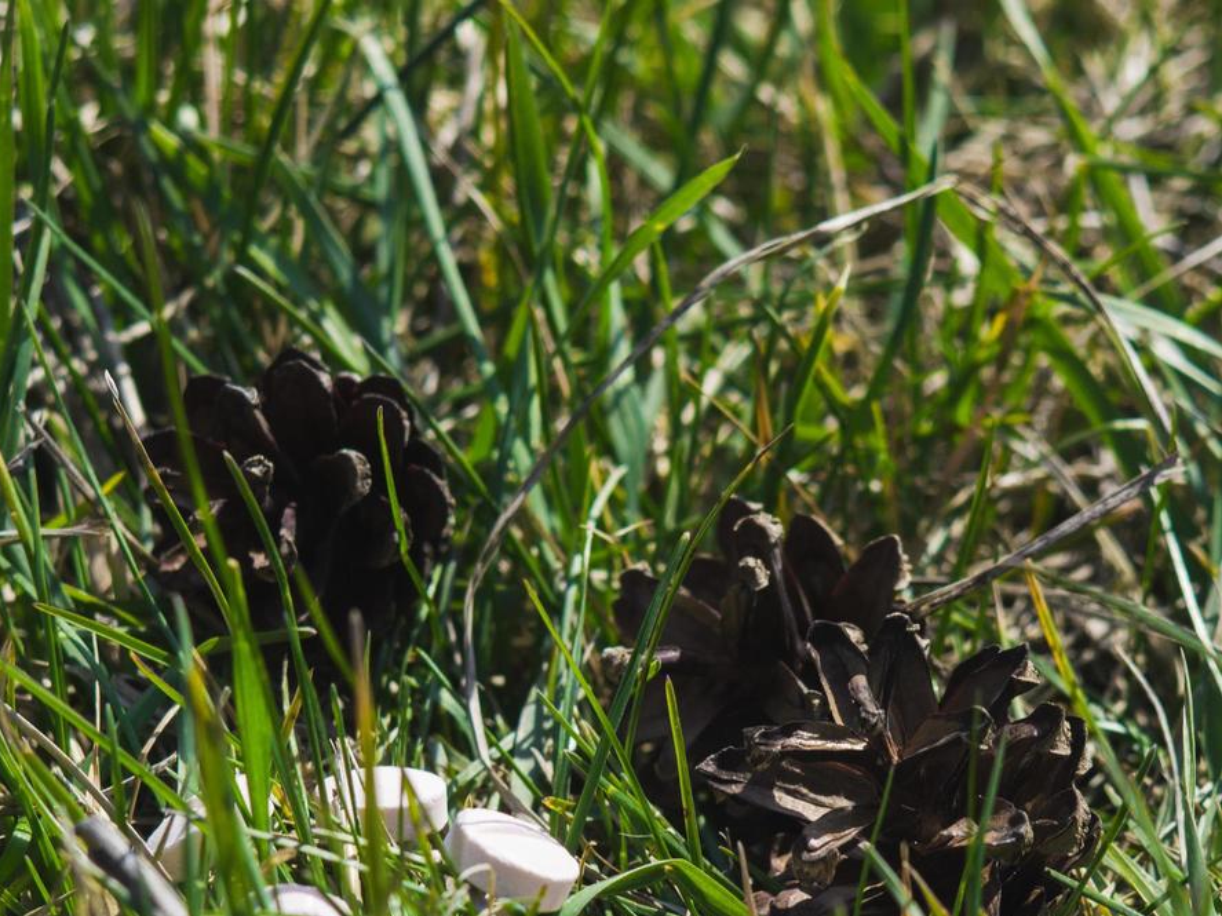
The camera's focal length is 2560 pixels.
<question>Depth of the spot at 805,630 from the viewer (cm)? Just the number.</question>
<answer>26.4</answer>
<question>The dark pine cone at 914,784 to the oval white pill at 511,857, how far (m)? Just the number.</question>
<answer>0.039</answer>
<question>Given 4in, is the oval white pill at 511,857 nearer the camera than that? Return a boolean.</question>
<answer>False</answer>
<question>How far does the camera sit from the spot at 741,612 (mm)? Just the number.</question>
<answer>262</answer>
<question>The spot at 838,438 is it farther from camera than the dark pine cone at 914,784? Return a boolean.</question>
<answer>True</answer>
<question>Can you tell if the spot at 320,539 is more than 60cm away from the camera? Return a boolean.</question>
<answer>False</answer>
